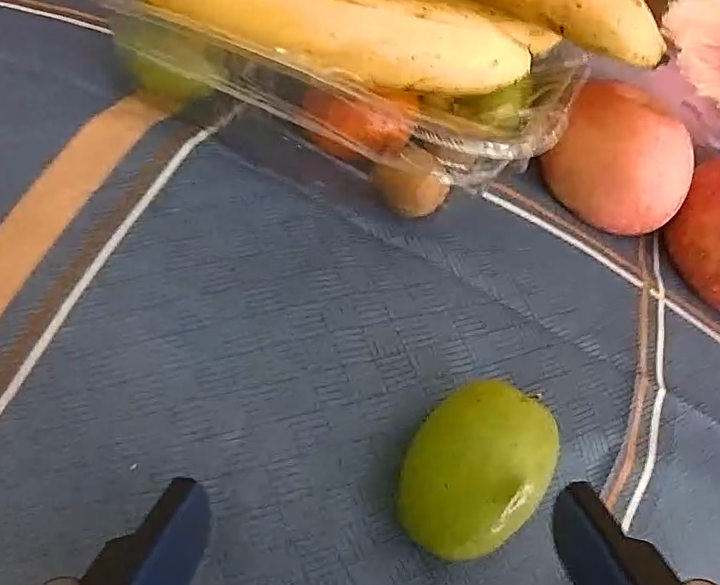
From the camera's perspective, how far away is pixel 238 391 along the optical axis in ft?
0.472

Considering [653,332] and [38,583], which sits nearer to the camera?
[38,583]

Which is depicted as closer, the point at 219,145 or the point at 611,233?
the point at 219,145

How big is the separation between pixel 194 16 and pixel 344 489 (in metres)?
0.153

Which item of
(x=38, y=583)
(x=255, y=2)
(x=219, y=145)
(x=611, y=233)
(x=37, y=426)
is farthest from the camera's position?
(x=611, y=233)

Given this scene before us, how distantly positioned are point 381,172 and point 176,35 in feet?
0.287

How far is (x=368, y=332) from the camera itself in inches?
6.43

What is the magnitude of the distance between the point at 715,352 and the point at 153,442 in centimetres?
23.0

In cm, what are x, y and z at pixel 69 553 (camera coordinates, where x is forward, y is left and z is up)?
(10.9, 7.7, -6.6)

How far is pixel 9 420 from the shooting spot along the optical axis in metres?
0.122

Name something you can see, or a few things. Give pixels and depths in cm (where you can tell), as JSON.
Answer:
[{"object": "green fruit", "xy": [479, 471], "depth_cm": 11.8}, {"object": "clear tray", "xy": [479, 142]}]

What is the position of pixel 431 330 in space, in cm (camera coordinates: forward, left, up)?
(16.9, -2.3, -1.2)

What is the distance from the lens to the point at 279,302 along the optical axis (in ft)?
0.529

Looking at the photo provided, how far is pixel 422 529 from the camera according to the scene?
0.393 feet

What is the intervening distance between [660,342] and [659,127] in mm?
90

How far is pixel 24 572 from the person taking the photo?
10.2 centimetres

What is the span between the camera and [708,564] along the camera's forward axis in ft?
0.479

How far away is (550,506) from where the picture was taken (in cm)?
14.7
